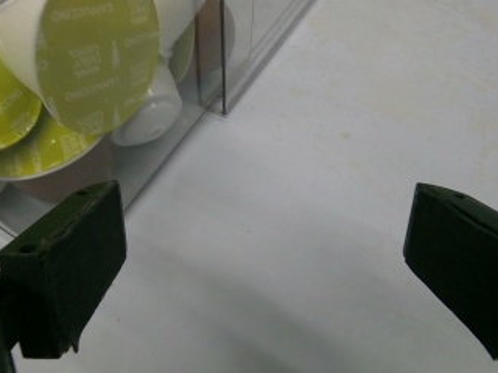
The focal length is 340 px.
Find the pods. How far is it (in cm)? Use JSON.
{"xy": [95, 64], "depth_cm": 10.3}
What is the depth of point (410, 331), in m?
0.132
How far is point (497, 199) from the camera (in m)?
0.168
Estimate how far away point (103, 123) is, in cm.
11.8
